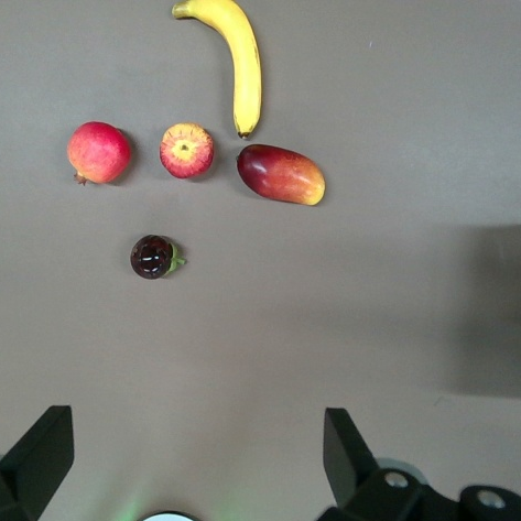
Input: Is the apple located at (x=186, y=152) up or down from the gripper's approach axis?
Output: Up
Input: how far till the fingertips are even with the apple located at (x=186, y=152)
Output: 39.2 centimetres
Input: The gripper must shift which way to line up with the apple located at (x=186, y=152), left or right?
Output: Left
